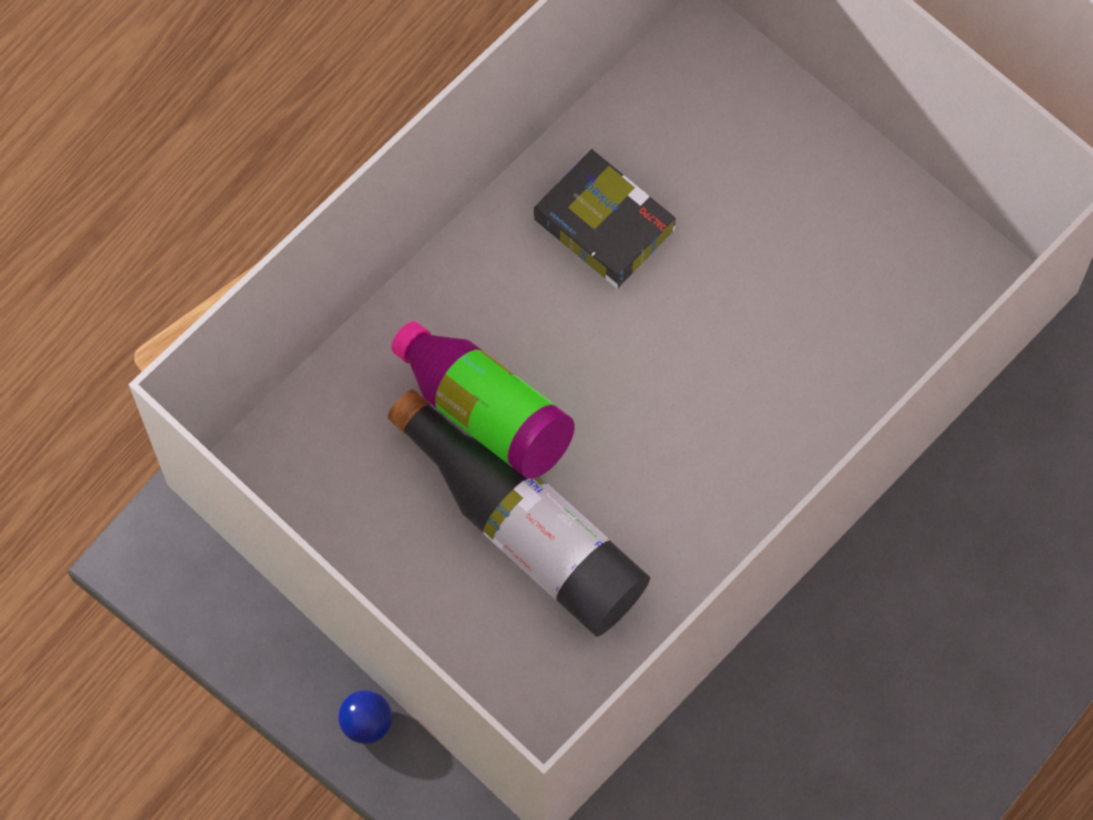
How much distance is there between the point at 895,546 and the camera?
7.545ft

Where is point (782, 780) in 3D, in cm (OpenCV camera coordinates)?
(17.4, 27.3, 223.9)

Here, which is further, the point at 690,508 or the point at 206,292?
the point at 206,292

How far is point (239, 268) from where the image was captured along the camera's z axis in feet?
10.234

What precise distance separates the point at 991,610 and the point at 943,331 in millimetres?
226

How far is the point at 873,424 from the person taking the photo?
7.645 ft

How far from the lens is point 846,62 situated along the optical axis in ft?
7.756

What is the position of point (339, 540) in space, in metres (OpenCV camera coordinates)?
(-0.157, 0.099, 2.300)

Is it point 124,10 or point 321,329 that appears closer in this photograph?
point 321,329

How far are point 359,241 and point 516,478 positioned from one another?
21.2cm

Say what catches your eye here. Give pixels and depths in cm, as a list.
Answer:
- ball (365,716): 221.6 cm
- box (604,219): 236.2 cm

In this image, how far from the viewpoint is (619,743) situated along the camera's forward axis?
85.42 inches

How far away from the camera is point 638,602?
2.283 meters

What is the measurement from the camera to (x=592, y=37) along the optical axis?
2347 millimetres

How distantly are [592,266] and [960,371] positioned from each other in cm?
32.8

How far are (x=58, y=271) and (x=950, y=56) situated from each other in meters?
1.206

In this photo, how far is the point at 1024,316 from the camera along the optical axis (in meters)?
2.246
